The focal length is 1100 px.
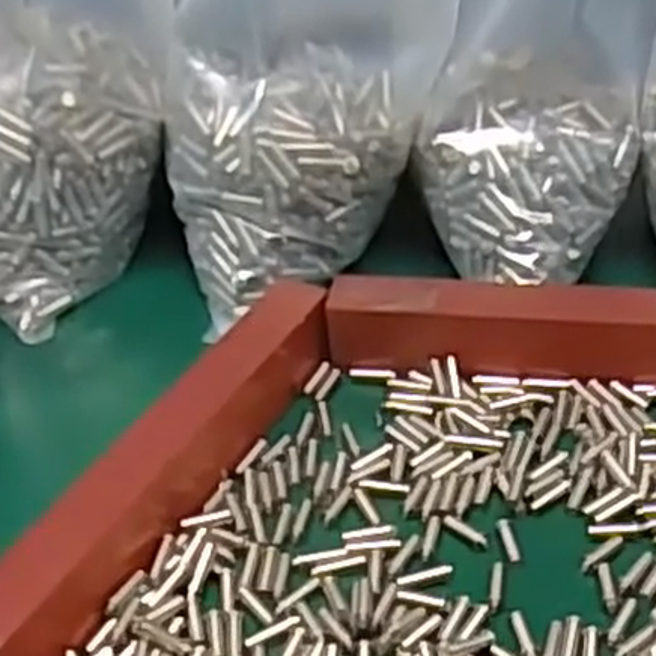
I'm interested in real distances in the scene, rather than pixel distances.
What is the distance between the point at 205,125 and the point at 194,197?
0.034 metres

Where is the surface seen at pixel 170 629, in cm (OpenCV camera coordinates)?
(-5.6, 10.8, 39.3)

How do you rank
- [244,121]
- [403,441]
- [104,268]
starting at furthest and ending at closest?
[104,268]
[244,121]
[403,441]

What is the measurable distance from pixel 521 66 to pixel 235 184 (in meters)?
0.160

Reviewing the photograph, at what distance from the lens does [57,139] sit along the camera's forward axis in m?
0.529

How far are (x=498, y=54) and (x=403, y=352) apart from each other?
0.169 meters

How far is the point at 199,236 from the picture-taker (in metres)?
0.552

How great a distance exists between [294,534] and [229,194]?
177 millimetres

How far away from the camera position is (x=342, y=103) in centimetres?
53.3

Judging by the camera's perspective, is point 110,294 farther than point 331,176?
Yes

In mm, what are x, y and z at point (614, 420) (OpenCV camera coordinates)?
(122, 39, 456)

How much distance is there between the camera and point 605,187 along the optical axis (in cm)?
51.4

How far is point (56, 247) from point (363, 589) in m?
0.247

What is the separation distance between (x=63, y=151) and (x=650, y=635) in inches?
13.39

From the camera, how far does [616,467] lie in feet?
1.414

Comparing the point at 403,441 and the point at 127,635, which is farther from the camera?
the point at 403,441

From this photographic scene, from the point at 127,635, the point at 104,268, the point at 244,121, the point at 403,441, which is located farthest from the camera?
the point at 104,268

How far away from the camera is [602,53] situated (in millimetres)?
501

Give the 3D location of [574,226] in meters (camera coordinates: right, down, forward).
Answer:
(0.116, -0.048, 0.512)

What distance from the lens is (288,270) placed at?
544mm

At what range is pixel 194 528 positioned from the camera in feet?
1.407

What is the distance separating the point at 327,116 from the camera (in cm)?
52.5
